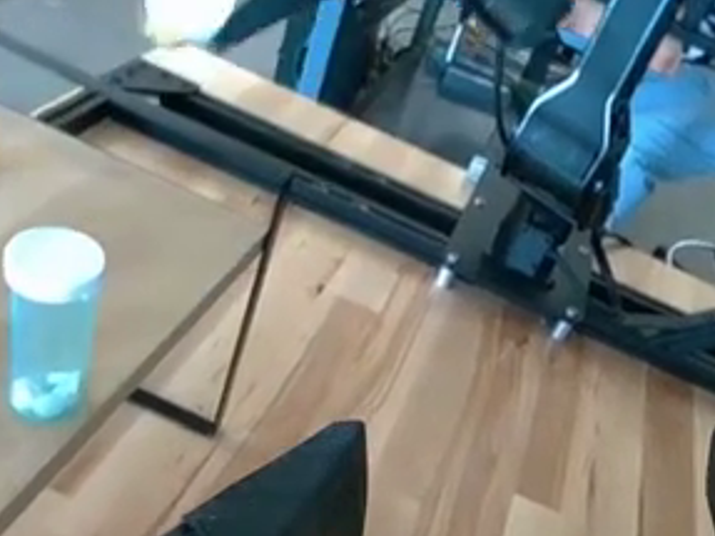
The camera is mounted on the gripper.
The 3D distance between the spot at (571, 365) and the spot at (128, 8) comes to 265.6 centimetres.
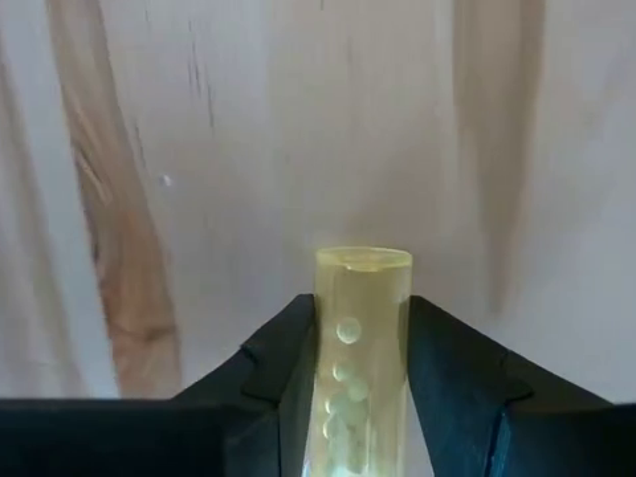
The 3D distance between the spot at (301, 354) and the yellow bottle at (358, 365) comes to 3.2 centimetres.
